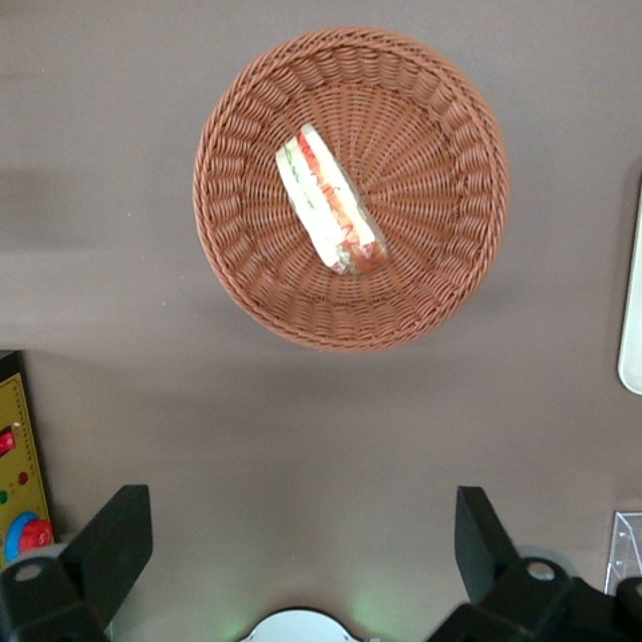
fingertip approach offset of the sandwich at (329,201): 29.4 cm
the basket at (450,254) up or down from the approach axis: up
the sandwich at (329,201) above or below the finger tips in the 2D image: above
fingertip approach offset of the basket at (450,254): 37.3 cm
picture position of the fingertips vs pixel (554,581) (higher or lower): higher
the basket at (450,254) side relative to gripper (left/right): right
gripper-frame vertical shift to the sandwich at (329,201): up 11.2 cm
